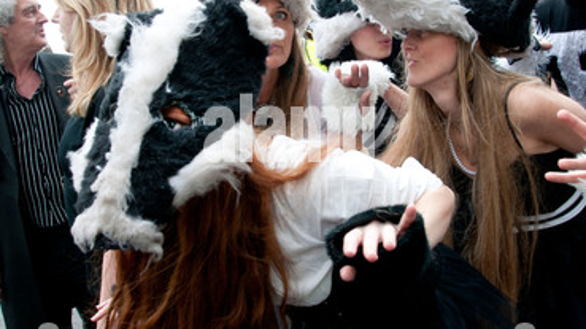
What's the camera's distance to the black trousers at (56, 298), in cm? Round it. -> 224
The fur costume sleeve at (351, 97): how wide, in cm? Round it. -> 17
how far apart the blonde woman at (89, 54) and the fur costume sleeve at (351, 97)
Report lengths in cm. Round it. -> 79
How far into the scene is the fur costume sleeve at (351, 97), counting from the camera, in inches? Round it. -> 77
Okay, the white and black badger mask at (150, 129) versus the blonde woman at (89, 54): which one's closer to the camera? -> white and black badger mask
